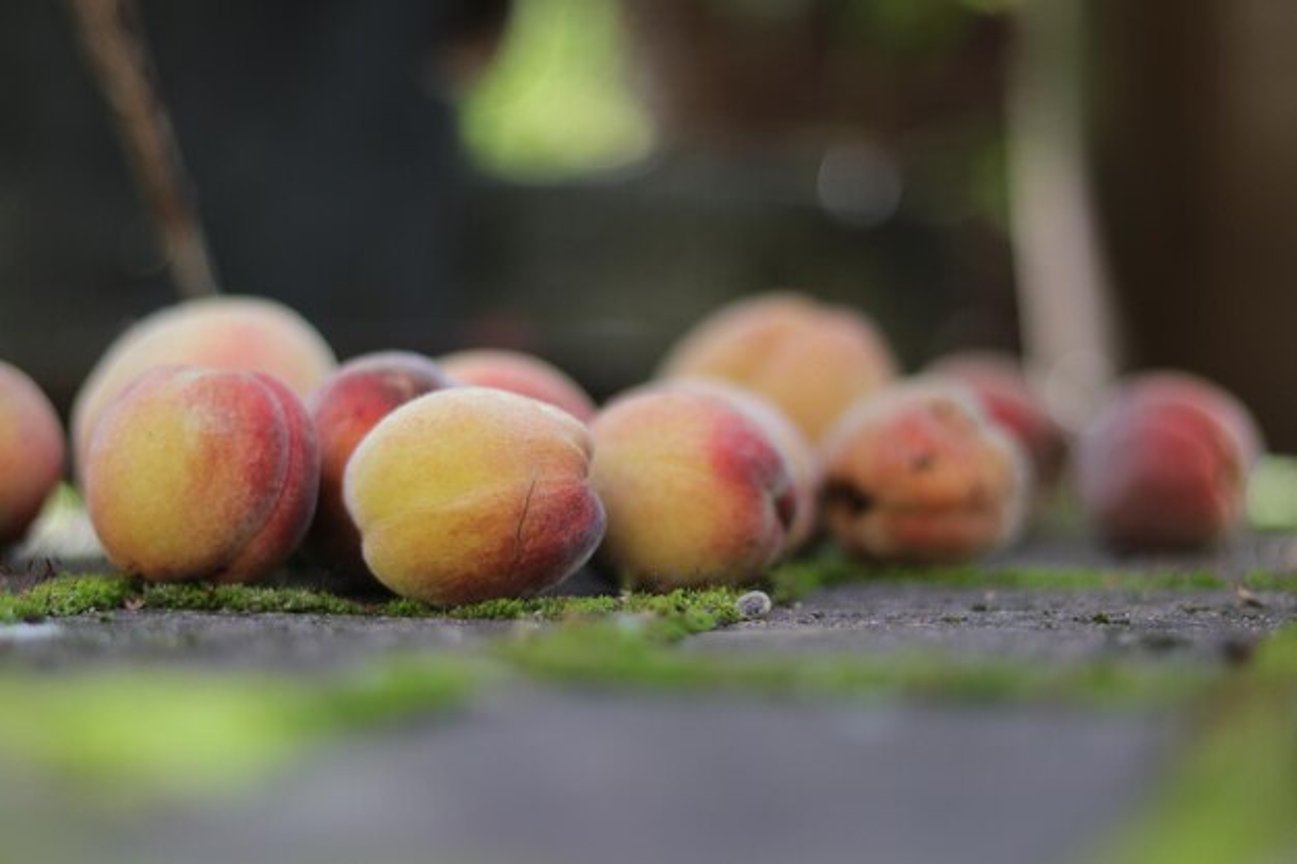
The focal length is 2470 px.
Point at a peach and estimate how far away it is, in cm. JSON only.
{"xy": [206, 349], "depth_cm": 65.7}
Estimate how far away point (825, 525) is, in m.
0.688
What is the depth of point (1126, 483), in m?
0.753
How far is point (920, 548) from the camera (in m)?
0.669
